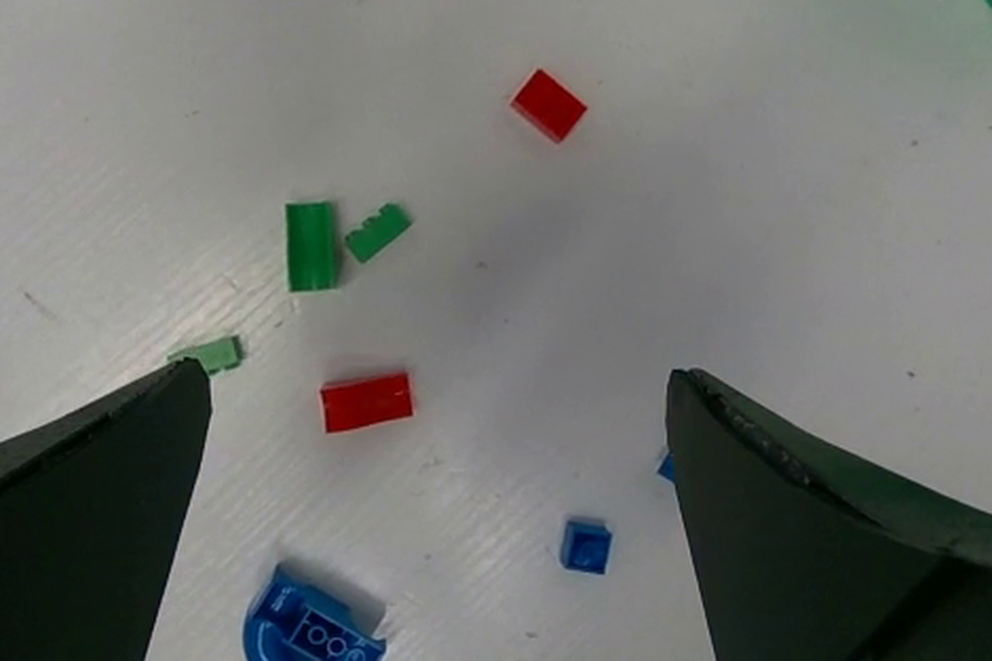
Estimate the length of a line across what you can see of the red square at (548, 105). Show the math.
True size: about 2.5 cm
Opposite edges: (523, 85), (576, 128)
Apparent size = sqrt((576 - 523)^2 + (128 - 85)^2) = 68 px
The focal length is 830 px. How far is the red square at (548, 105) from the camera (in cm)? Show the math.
Distance from the camera = focal length * true size / apparent size = 830 * 2.5 / 68 = 30.5 cm
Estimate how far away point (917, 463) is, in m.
0.334
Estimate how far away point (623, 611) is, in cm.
31.9
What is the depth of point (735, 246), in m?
0.325
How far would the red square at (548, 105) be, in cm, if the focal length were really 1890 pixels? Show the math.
Distance from the camera = focal length * true size / apparent size = 1890 * 2.5 / 68 = 69.5 cm
